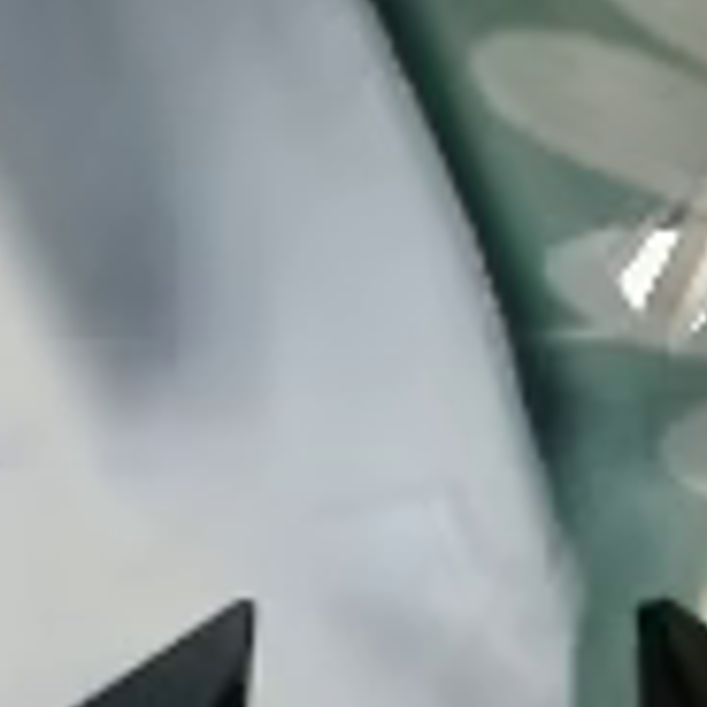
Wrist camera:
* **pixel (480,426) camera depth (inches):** 7.2
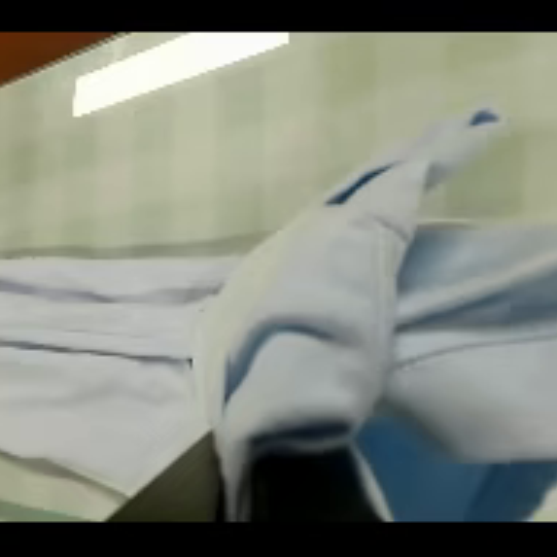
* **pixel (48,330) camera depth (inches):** 19.7
